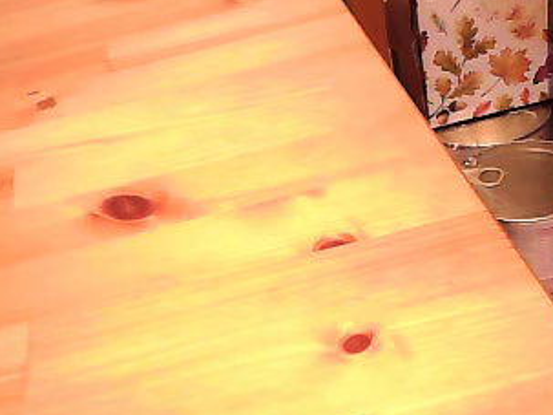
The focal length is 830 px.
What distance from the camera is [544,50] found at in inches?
27.37

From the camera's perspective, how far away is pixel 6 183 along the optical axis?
18.31 inches

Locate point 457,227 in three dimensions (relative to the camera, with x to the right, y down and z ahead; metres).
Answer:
(0.079, 0.009, 0.369)

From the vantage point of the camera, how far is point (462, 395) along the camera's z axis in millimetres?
291

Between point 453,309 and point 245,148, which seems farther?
point 245,148

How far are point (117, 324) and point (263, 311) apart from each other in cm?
6.4

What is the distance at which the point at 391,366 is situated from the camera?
307mm

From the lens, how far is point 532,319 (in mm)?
317

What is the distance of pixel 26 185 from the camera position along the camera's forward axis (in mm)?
460

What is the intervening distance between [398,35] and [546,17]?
0.384 ft

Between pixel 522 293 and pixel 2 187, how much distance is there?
0.287 metres

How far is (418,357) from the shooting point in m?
0.309

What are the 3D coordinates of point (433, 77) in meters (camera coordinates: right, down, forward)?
(0.127, -0.105, 0.699)

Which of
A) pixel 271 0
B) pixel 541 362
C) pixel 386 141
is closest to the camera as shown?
pixel 541 362

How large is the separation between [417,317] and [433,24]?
399 millimetres

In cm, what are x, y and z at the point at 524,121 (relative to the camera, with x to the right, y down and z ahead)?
(20.4, -7.0, 71.1)

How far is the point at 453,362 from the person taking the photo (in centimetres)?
30.4

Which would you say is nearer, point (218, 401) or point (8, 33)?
point (218, 401)

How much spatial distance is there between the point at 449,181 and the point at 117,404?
0.617ft

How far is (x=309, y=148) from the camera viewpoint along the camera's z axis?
1.450 ft

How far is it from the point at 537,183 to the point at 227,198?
1.080 feet

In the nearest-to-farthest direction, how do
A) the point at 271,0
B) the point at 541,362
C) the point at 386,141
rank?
the point at 541,362, the point at 386,141, the point at 271,0
